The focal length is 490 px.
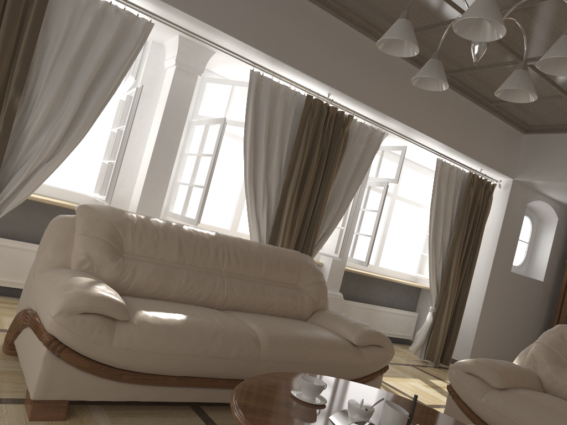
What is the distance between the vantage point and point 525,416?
2.65m

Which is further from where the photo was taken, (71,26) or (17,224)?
(17,224)

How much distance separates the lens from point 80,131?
326cm

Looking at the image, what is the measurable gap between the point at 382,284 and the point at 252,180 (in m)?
2.75

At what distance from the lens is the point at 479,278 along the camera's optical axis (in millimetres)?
5846

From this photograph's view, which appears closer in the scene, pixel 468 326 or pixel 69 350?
pixel 69 350

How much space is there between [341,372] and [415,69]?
3060 mm

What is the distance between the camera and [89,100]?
10.9 feet

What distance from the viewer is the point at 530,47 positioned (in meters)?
3.84

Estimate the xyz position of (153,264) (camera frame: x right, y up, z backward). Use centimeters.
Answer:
(-74, -30, -280)

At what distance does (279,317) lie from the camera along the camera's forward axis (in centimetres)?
322

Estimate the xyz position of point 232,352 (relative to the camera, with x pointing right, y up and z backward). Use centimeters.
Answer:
(-26, -71, -247)

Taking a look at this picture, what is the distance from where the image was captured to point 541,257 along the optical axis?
6530 mm

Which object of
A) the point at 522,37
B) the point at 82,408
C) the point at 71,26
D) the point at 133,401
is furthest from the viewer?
the point at 522,37

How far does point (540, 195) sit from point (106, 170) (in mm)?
5171

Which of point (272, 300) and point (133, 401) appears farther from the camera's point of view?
point (272, 300)

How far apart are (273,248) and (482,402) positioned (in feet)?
5.32

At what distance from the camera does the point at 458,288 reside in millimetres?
5658

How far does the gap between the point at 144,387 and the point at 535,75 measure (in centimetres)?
400

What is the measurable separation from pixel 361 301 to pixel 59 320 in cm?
436

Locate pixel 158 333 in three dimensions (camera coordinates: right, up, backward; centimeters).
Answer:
(-58, -56, -226)

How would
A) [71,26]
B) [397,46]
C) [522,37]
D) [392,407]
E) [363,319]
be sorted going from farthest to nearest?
[363,319]
[522,37]
[71,26]
[397,46]
[392,407]

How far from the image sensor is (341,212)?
15.1 ft
